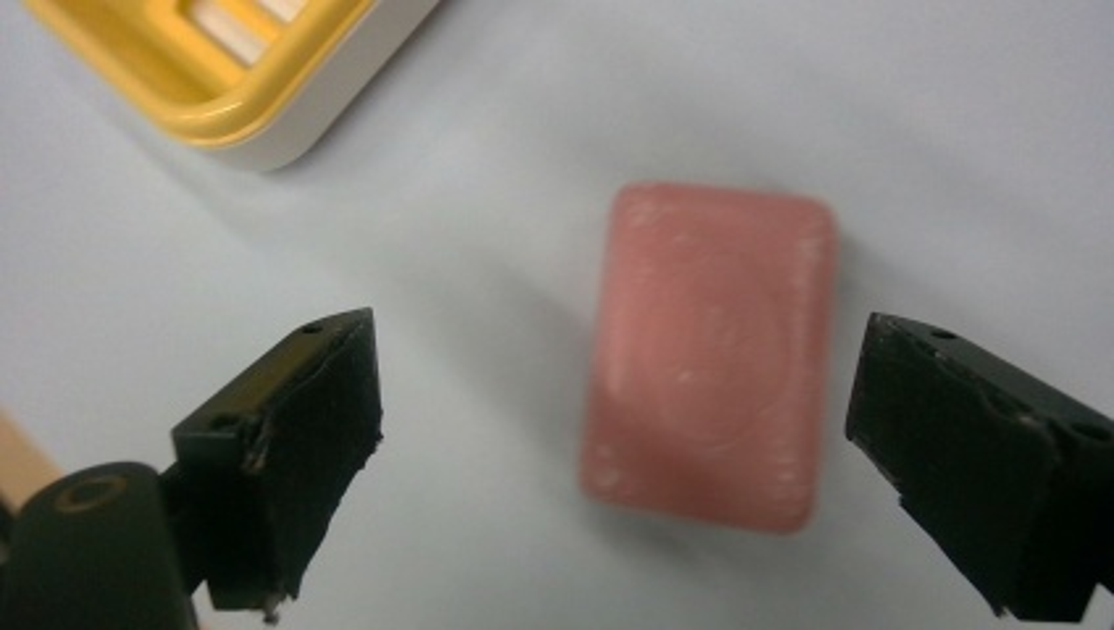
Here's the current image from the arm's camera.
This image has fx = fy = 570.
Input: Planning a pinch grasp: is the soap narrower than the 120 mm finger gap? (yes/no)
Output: yes
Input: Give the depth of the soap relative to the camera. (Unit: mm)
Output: 126 mm or so.
